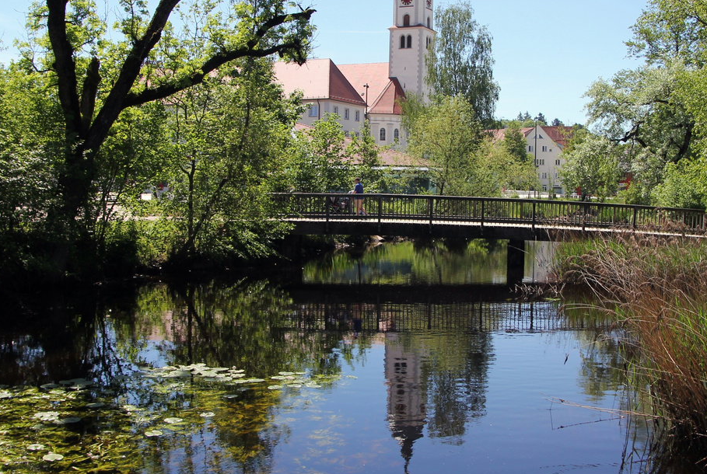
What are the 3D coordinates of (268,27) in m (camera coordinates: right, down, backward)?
(-1.91, -4.75, -17.40)

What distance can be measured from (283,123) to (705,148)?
10825 mm

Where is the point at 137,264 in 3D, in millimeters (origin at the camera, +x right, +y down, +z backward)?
(-5085, 634, -18658)

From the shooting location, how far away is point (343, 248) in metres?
30.3

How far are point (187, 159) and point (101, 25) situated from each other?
368 cm

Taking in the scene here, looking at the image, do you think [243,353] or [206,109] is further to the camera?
[206,109]

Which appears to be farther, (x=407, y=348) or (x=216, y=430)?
(x=407, y=348)

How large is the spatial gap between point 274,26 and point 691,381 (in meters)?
13.8

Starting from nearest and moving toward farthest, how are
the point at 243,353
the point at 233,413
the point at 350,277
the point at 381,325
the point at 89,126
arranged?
the point at 233,413, the point at 243,353, the point at 381,325, the point at 89,126, the point at 350,277

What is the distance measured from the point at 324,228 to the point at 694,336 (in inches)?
630

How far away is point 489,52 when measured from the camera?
47.0 metres

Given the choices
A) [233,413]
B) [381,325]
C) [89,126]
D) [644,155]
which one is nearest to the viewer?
[233,413]

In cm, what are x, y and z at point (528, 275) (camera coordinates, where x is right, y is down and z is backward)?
(512, 112, -2227)

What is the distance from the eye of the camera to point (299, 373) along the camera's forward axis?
9.83 meters

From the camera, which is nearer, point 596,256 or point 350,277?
point 596,256

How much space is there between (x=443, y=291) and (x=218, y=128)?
6753 mm

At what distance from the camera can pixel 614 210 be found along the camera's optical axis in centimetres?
1945

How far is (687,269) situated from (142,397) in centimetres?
659

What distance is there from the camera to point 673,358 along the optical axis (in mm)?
6311

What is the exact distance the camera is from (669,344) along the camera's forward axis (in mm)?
6450

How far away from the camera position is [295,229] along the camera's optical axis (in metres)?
21.7

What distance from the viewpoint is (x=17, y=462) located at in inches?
252

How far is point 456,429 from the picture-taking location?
7.54m
